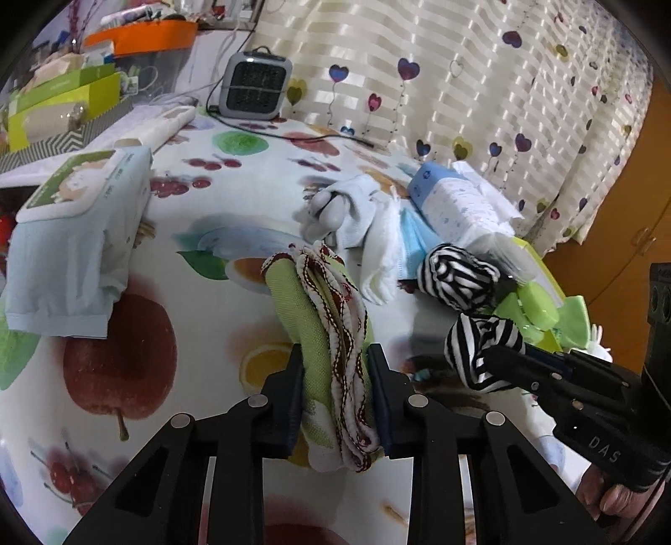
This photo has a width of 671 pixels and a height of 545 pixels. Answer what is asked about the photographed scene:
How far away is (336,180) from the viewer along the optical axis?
1.011 ft

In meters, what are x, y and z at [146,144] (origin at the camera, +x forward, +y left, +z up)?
(0.196, 0.206, 0.154)

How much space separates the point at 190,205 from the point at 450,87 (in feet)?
2.22

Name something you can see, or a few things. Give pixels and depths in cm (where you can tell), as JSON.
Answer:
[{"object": "fruit-print tablecloth", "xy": [210, 336], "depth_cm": 13.5}, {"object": "wipes pack", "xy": [76, 235]}, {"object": "rolled green cloth", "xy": [302, 310], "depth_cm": 11.4}]

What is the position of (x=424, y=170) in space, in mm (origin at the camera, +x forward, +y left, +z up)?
(316, -124, 157)

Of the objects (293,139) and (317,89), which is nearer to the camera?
(293,139)

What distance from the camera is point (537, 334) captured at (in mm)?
189

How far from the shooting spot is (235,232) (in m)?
0.19

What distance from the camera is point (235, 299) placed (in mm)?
156

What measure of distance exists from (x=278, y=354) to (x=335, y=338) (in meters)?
0.06

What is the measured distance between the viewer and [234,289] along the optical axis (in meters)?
0.16

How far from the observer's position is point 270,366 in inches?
5.40

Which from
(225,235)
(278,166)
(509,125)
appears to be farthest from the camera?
(509,125)

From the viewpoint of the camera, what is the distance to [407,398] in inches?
3.11

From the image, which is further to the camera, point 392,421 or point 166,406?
point 166,406

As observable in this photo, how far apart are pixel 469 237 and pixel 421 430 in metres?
0.24

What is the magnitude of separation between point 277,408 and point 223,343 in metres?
0.07

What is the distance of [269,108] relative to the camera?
1.239 ft
